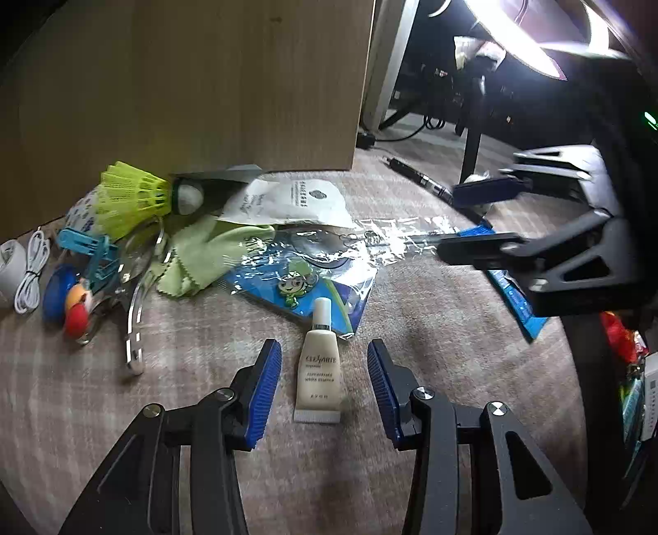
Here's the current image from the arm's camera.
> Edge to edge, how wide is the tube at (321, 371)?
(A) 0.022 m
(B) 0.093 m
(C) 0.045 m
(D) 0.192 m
(A) 0.022 m
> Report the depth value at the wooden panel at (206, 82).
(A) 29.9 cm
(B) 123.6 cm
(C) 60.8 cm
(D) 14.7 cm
(D) 14.7 cm
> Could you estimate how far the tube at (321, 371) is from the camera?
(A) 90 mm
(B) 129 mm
(B) 129 mm
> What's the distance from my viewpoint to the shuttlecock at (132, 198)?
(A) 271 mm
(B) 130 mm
(B) 130 mm
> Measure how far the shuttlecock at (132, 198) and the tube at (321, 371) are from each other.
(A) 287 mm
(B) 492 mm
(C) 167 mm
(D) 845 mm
(C) 167 mm
